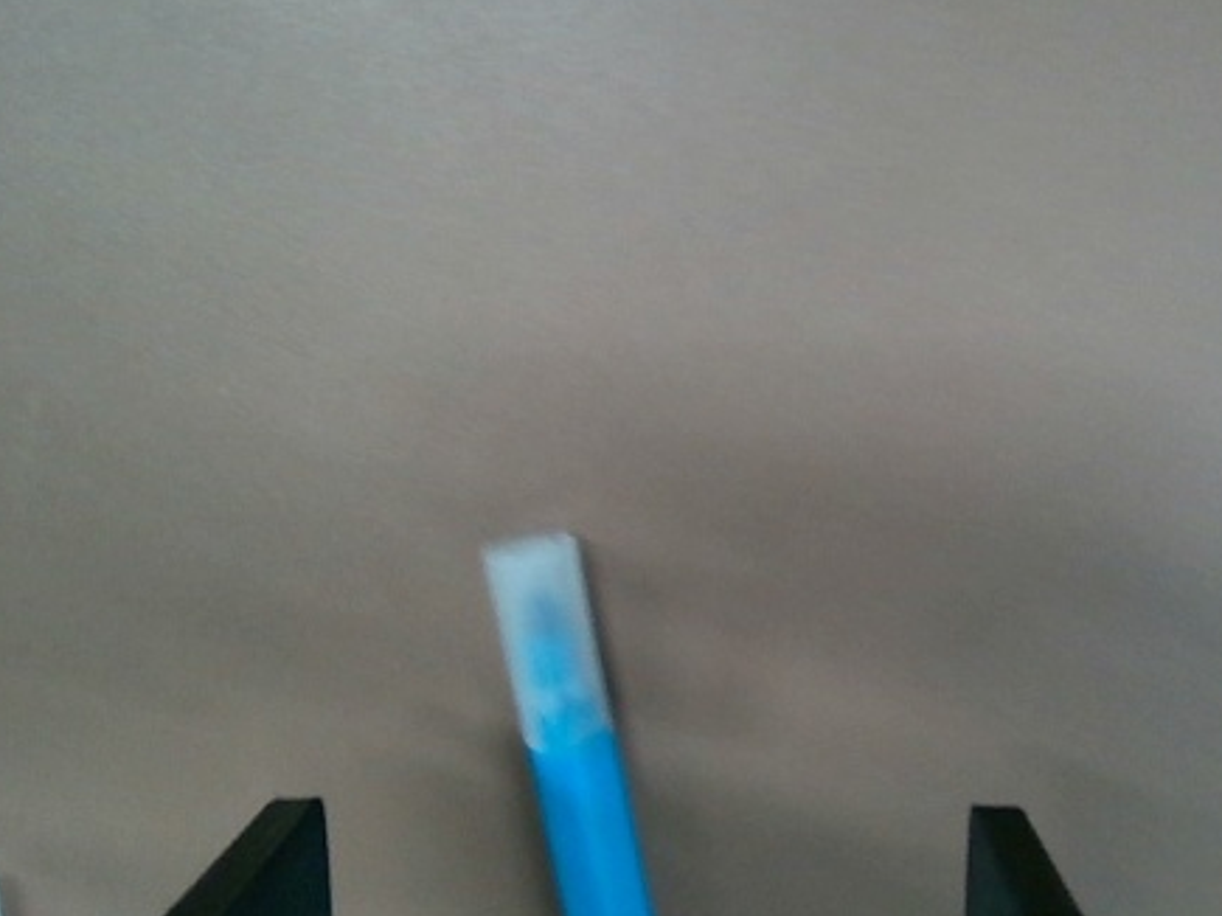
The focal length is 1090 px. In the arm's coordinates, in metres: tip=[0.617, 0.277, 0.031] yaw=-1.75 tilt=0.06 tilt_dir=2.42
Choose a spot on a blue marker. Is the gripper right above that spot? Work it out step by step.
Blue marker: pixel (591, 869)
Spot straight below the gripper: (675, 735)
Offset right in the picture ≈ -0.014 m
Offset up in the picture ≈ -0.022 m
Picture right, in the arm's axes = (cos(yaw), sin(yaw)) = (cos(-1.75), sin(-1.75)) = (-0.178, -0.984)
Picture up, in the arm's axes = (-sin(yaw), cos(yaw)) = (0.984, -0.178)
Move = offset right × picture right + offset up × picture up = -0.014 × (-0.178, -0.984) + (-0.022) × (0.984, -0.178) = (-0.019, 0.018) m
New position = tip + move = (0.617, 0.277) + (-0.019, 0.018) = (0.598, 0.295) m
Distance to move = √((-0.019)² + 0.018²) = 0.026 m
Lined up (within 0.02 m)? 0.026 ≥ 0.02, so no
